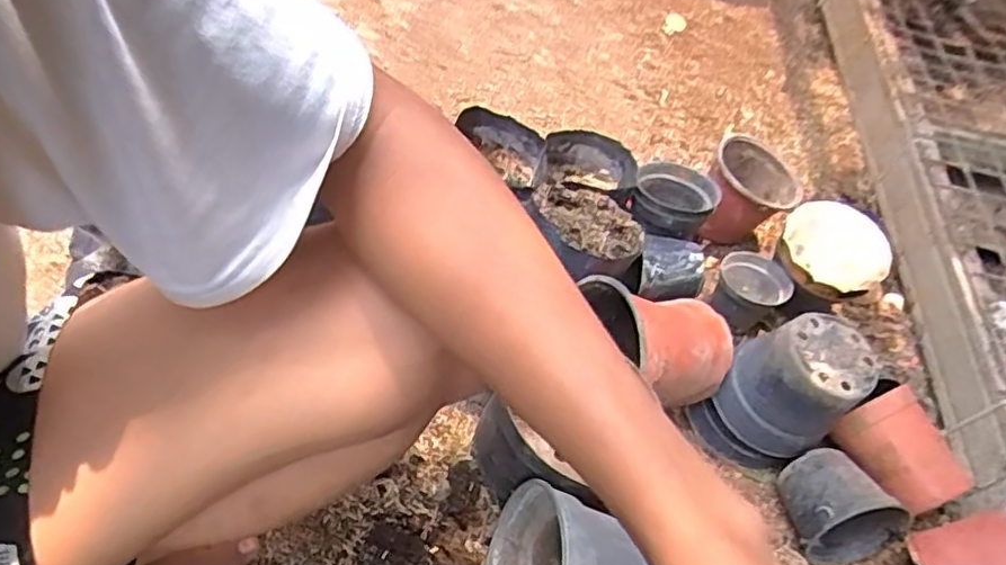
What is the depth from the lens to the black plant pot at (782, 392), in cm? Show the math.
Edges: (849, 324), (717, 457)
Actual size across the view ≈ 17.9 cm
Size in pixels = √((849 - 717)² + (457 - 324)²) = 187 px
Focal length ≈ 680 px
Distance = focal length × actual size / size in pixels = 680 × 17.9 / 187 = 65.1 cm
